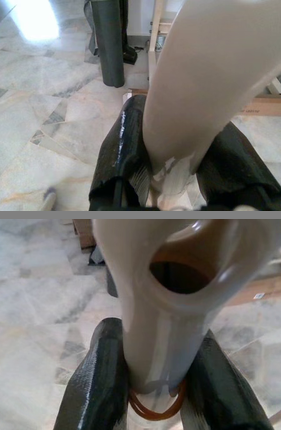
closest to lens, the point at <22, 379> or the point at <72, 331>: The point at <22, 379>.
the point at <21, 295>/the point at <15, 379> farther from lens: The point at <21, 295>.
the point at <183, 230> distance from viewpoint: 0.06 m.
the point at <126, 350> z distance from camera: 0.07 m.
